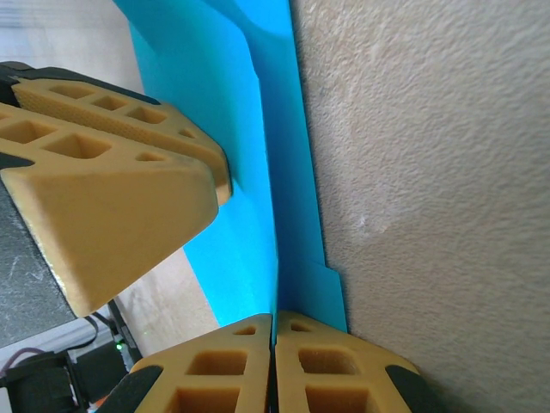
Input: Between pixel (138,286) and pixel (252,58), what's the distance, in millimetres?
Output: roughly 269 millimetres
Input: Estimate how far from the lens pixel (388,277) is. Answer in millimetres.
Output: roughly 62 millimetres
Input: Tell me the distance from the viewpoint to pixel (284,146). Answer in millimetres.
Output: roughly 73 millimetres
Input: How far does the camera sit from pixel (322,177), in millimetres?
Output: roughly 69 millimetres
Input: How far off is pixel (388,277) from pixel (284,146), in millimetres?
Output: roughly 34 millimetres
Input: Checking: how far is pixel (138,286) from my camera right now, in millimetres?
Output: roughly 293 millimetres
Input: what is distance of pixel (252,58) to the camera
Answer in millimetres.
Output: roughly 71 millimetres
Input: Tell me the distance from the viewpoint to pixel (314,52). Answer in millimetres.
Output: roughly 61 millimetres
